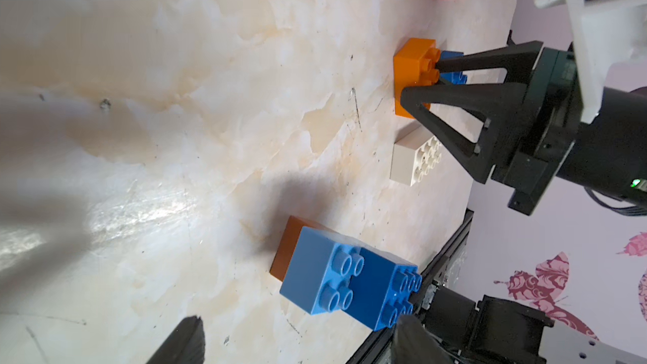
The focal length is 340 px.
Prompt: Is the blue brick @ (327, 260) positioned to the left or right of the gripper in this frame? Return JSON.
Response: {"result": "right"}

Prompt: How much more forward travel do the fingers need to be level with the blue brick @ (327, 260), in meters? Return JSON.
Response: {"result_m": 0.047}

